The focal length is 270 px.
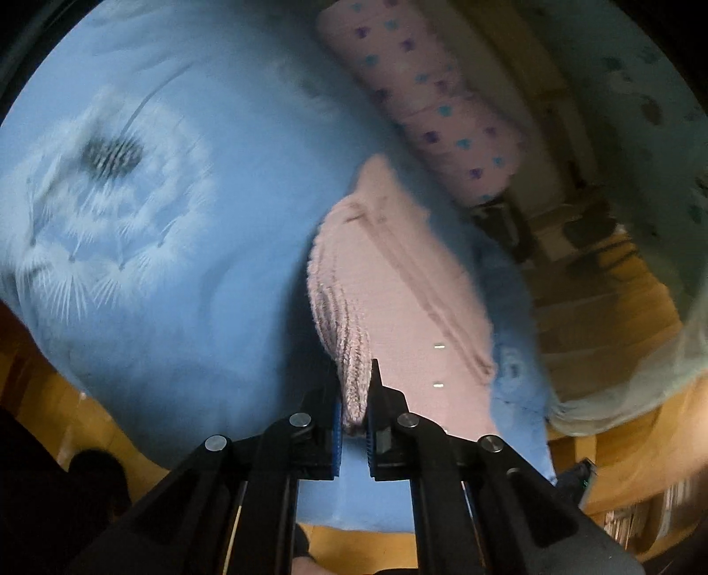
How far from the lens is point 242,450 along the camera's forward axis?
0.065 meters

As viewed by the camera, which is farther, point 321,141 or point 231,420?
point 321,141

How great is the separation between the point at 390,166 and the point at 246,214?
1.329 ft

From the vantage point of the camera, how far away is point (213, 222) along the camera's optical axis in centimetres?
17.1

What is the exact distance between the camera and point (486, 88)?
929 mm

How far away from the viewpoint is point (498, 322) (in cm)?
68.8

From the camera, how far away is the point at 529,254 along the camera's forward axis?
4.000 feet

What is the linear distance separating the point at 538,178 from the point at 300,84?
1389 mm

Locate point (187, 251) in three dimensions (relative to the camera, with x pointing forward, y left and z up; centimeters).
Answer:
(14.8, 10.6, 2.9)

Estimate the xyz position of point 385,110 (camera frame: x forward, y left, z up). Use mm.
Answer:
(684, -94, 569)

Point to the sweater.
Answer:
(390, 274)

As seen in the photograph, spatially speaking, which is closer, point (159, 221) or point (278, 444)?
point (278, 444)

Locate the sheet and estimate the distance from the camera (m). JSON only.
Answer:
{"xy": [199, 310], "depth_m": 0.144}

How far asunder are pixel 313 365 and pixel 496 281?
791mm

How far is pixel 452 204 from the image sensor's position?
847mm

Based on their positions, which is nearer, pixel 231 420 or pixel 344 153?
pixel 231 420

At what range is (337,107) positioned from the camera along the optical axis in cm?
43.7

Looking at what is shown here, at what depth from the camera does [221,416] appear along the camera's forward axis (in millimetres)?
131

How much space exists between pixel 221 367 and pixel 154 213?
0.107m
